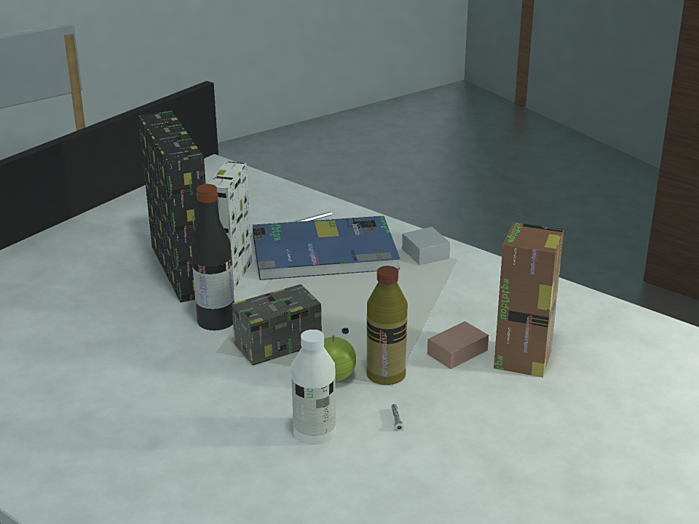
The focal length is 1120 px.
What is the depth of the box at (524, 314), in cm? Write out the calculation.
Actual size ≈ 22.0 cm
Edges: (519, 372), (534, 225)
Size in the image = √((534 − 519)² + (372 − 225)²) = 148 px
Depth = focal length × actual size / size in the image = 1120 × 22.0 / 148 = 166.5 cm
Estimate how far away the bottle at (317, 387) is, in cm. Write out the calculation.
Actual size ≈ 5.6 cm
Edges: (292, 387), (335, 387)
Size in the image = 335 − 292 = 43 px
Depth = focal length × actual size / size in the image = 1120 × 5.6 / 43 = 145.9 cm
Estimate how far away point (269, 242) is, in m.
1.945
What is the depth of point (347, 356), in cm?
159.3
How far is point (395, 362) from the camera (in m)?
1.597
